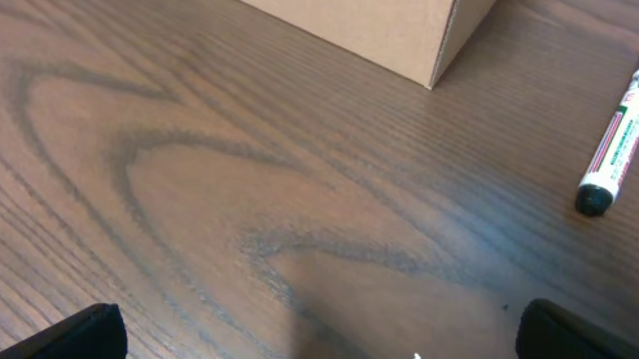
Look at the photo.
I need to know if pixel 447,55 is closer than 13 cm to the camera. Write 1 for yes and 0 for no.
0

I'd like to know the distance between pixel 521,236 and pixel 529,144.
about 5.4 cm

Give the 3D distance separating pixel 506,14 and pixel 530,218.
about 14.6 cm

